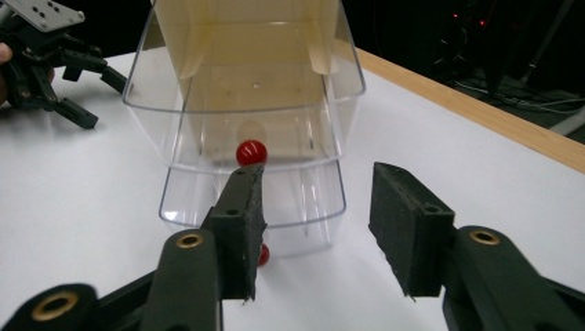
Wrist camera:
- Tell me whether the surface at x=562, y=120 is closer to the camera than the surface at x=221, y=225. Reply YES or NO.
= NO
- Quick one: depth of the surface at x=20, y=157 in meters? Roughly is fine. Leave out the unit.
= 0.32
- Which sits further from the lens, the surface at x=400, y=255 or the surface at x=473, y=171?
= surface at x=473, y=171
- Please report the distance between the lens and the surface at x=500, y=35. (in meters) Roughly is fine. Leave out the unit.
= 1.64
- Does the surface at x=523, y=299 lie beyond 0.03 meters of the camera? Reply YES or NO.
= YES
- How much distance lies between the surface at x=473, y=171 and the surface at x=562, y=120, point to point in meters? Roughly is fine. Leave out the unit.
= 1.88
